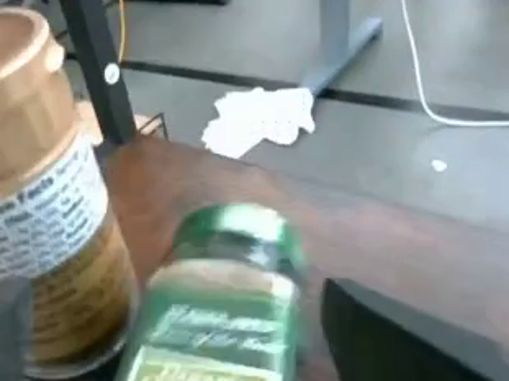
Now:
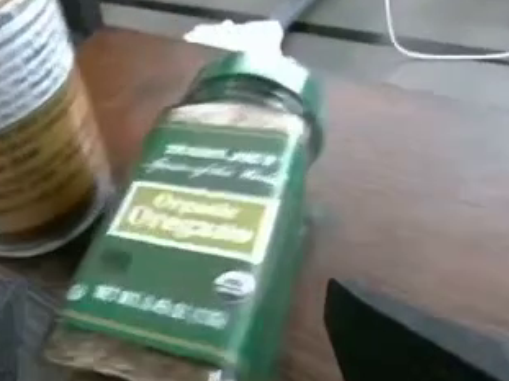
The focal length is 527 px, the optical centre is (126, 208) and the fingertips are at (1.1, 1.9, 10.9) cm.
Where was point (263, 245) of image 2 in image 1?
out of view
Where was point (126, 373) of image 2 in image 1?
out of view
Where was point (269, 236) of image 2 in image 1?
out of view
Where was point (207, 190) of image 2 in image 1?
[211, 360]
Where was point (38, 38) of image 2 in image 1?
[76, 193]
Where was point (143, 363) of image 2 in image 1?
out of view
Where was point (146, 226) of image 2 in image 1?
out of view
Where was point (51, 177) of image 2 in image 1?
[84, 311]
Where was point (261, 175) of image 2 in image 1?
[260, 344]
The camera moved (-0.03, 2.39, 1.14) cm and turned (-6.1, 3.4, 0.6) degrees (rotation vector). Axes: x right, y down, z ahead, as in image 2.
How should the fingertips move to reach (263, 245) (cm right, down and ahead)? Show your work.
Match in image 1: out of view, so can't triangulate
Depth: about 10.5 cm
Right of the camera = (x - centre x) * depth / focal length = (263 - 126) * 10.5 / 527 = 2.7 cm
Down from the camera = (y - centre y) * depth / focal length = (245 - 208) * 10.5 / 527 = 0.7 cm
Offset = (right, down, depth) - fingertips = (2.7, 0.7, 10.5) - (1.1, 1.9, 10.9) = (1.6, -1.2, -0.4) cm
Between the fingers? maybe
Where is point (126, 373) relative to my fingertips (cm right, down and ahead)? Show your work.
Match in image 1: out of view, so can't triangulate
Depth: about 9.8 cm
Right of the camera = (x - centre x) * depth / focal length = (126 - 126) * 9.8 / 527 = 0.0 cm
Down from the camera = (y - centre y) * depth / focal length = (373 - 208) * 9.8 / 527 = 3.1 cm
Offset = (right, down, depth) - fingertips = (0.0, 3.1, 9.8) - (1.1, 1.9, 10.9) = (-1.1, 1.2, -1.1) cm
Between the fingers? yes
